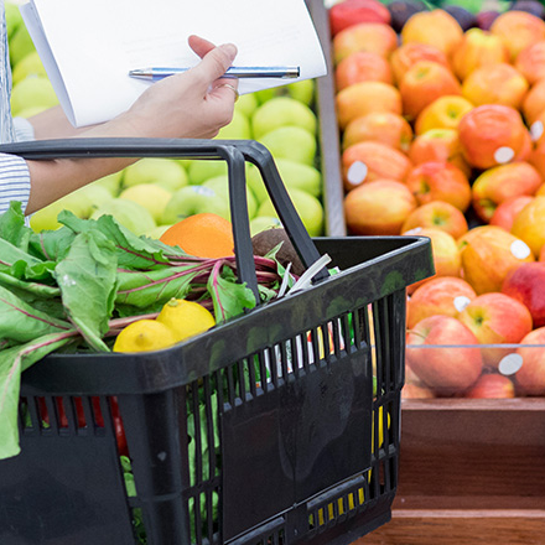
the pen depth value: 1.30 m
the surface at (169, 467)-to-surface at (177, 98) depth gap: 0.28 m
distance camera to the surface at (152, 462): 0.93 m
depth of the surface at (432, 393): 1.65 m
